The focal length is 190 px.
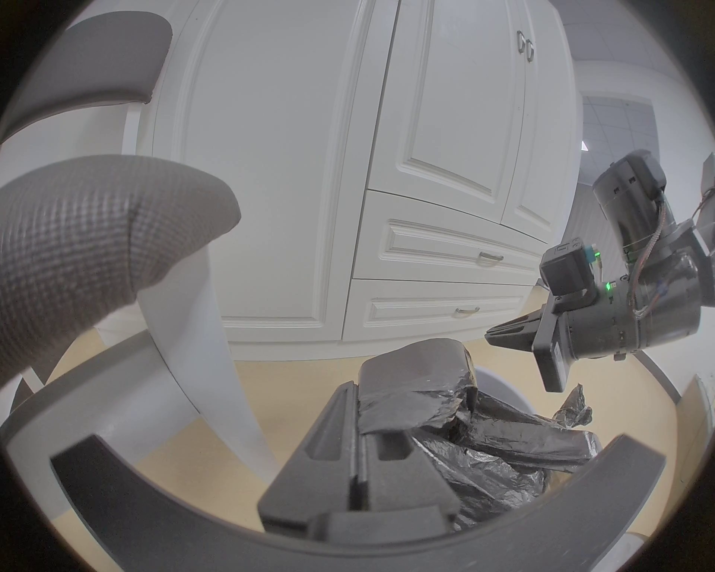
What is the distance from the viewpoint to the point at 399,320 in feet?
1.671

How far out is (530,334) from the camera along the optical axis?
0.134m

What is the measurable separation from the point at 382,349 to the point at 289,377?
0.903 ft

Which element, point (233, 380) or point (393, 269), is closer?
point (233, 380)

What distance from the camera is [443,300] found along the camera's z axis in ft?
1.699

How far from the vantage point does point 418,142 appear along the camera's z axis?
305 mm

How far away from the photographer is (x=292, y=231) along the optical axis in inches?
13.12

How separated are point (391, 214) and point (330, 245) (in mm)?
134

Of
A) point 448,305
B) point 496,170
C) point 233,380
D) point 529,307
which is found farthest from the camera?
point 529,307

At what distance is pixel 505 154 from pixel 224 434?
665 millimetres

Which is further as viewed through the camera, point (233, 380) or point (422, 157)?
point (422, 157)

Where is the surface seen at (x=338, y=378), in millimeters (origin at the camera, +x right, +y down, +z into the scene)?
(-48, 239, 475)

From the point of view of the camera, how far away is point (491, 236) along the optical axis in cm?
45.1

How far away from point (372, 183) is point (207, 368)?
355mm

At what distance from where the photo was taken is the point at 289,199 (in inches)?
12.01

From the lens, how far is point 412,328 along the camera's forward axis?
53.8 centimetres

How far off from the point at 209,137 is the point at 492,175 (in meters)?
0.594

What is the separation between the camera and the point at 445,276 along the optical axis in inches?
18.66

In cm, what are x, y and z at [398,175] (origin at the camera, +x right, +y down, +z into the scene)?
(7.9, -20.9, 33.0)

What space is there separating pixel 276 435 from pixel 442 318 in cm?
52.9

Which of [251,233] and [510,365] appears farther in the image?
[510,365]

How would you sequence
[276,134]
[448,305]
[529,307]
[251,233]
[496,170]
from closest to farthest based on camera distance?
[276,134] → [251,233] → [496,170] → [448,305] → [529,307]

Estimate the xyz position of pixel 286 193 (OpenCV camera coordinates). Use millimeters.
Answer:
(-119, -160, 299)
